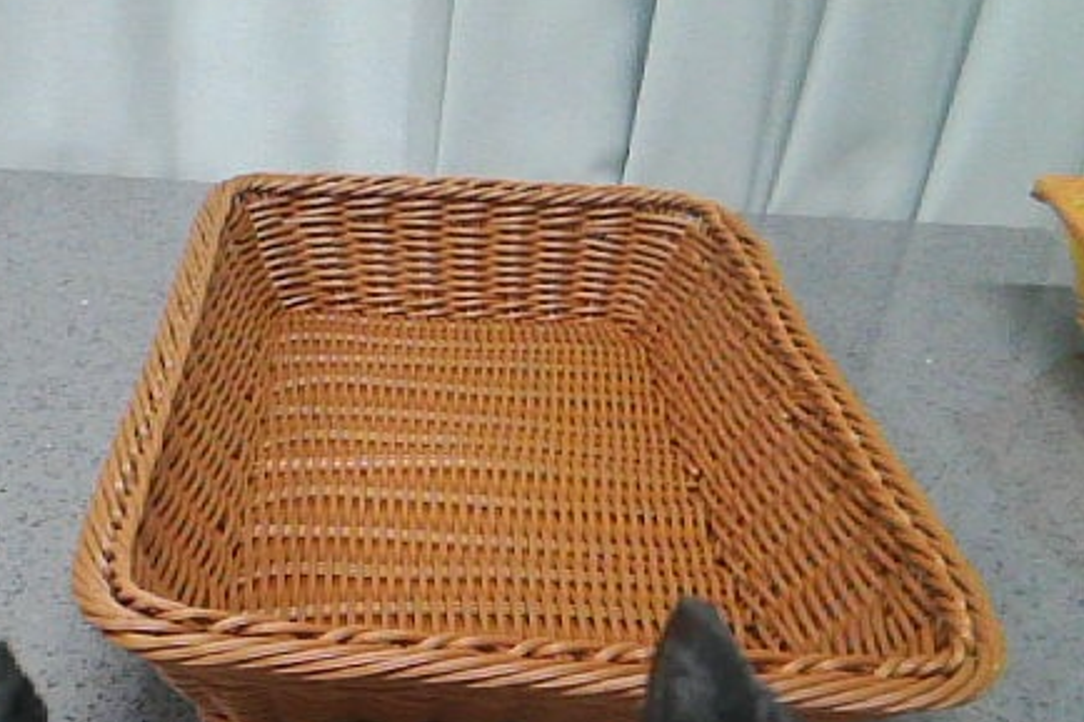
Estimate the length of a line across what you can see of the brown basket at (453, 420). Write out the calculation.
True size ≈ 24.3 cm
Opposite edges: (107, 462), (906, 475)
Size in pixels = sqrt((906 - 107)^2 + (475 - 462)^2) = 799 px
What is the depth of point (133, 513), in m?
0.338
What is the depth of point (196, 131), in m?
0.743
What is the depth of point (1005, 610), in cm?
43.4
